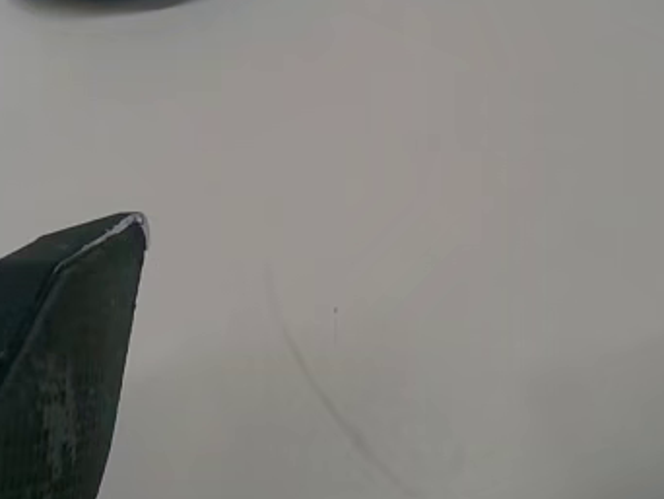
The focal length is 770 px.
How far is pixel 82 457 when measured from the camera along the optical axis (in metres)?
0.080

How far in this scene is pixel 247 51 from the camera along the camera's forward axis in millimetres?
207

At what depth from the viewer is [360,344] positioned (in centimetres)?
14.4

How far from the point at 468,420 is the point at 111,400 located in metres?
0.065

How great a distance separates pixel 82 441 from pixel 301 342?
0.224 ft

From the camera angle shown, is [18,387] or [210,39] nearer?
[18,387]

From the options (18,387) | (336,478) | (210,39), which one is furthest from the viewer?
(210,39)

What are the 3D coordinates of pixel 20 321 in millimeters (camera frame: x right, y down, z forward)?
(-27, 6, 68)

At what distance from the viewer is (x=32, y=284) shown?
7.3 cm

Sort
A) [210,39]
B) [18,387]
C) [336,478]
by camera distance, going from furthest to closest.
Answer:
1. [210,39]
2. [336,478]
3. [18,387]

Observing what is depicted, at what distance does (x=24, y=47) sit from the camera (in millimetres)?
213

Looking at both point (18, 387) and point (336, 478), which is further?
point (336, 478)

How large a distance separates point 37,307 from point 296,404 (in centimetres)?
7.3

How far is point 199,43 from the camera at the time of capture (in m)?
0.210

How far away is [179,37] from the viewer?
0.697 ft

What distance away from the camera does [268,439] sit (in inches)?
5.21

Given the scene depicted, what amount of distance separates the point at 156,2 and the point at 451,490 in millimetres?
165

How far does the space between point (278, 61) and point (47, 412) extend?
14.8cm

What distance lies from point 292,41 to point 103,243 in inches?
5.30

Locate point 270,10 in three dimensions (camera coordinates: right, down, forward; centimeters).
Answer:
(-1.8, -6.9, 21.8)

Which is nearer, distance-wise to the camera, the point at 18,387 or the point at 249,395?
the point at 18,387

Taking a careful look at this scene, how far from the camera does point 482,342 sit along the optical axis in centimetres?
14.2

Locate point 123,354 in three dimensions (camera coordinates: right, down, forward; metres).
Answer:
(-0.025, 0.012, 0.095)
